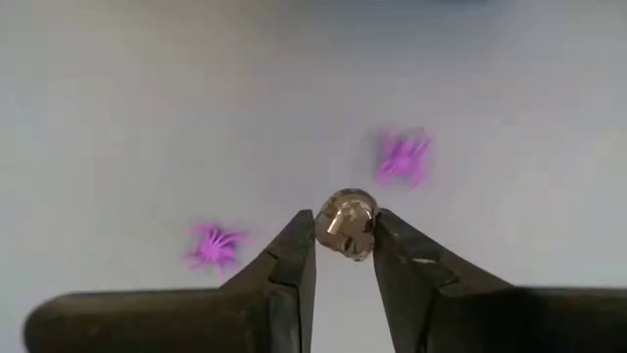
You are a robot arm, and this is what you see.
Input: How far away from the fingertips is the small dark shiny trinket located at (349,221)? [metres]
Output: 0.011
